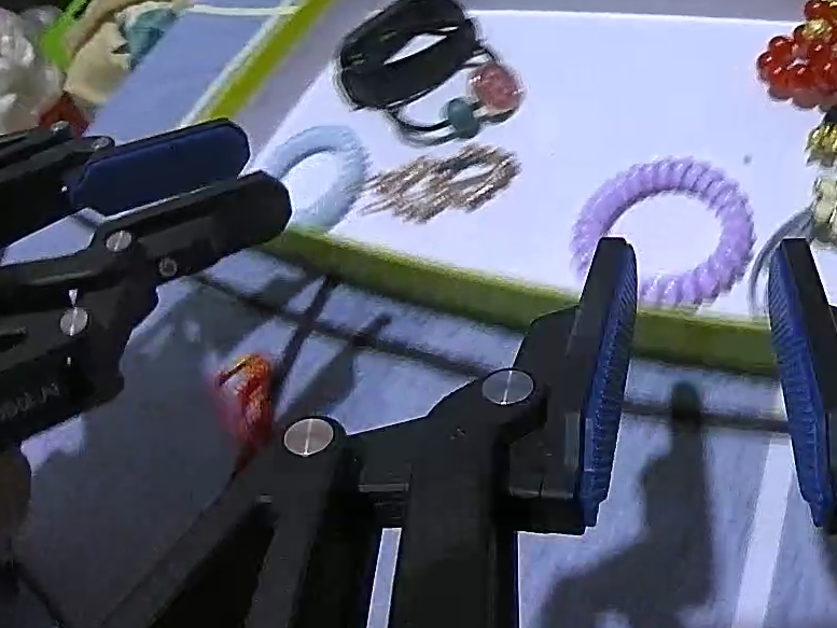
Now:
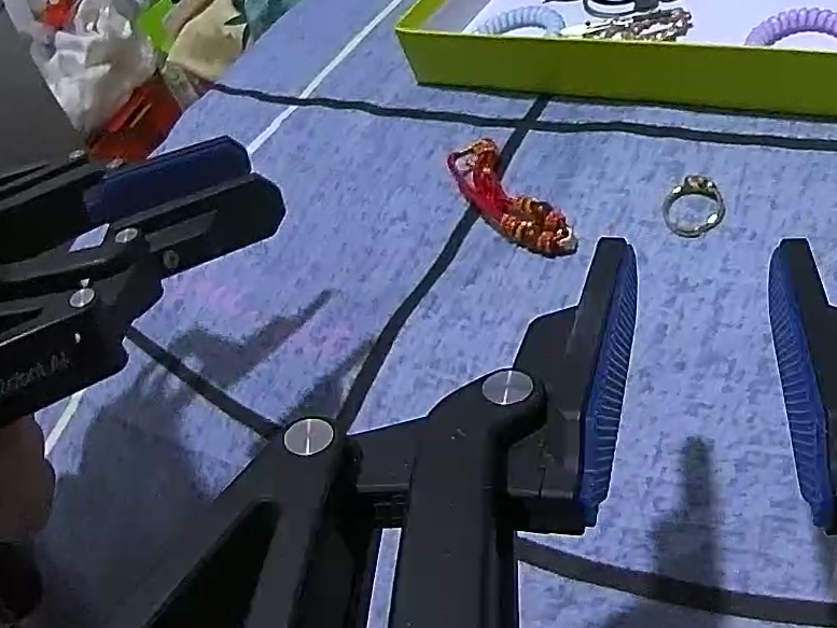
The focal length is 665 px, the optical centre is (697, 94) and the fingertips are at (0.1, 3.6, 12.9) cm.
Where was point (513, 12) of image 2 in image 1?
[306, 133]
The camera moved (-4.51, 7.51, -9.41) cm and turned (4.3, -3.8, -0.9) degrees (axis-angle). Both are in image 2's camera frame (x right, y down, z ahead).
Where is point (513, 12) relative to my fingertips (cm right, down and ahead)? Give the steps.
Match in image 1: (306, 133)
Lens distortion: noticeable, but triangulation still works here
Corrected for the turn = (306, 133) rotated by (-4.3, 3.8, 0.9) degrees = (360, 175)
Parallax in y = 175 - 12 = 163 px
Pixels from centre = 175 - 94 = 81 px
Depth = (focal length * move down - pixels from centre * move ahead) / parallax = (665 * 7.51 - 81 * (-9.41)) / 163 = (4994.15 - (-762.21)) / 163 = 5756.36 / 163 = 35.3 cm
Right of the camera ≈ -10.1 cm
Down from the camera ≈ -4.5 cm
From the fingertips = (right, down, depth) - fingertips = (-10.1, -4.5, 35.3) - (0.1, 3.6, 12.9) = (-10.2, -8.1, 22.4) cm
Between the fingers? no
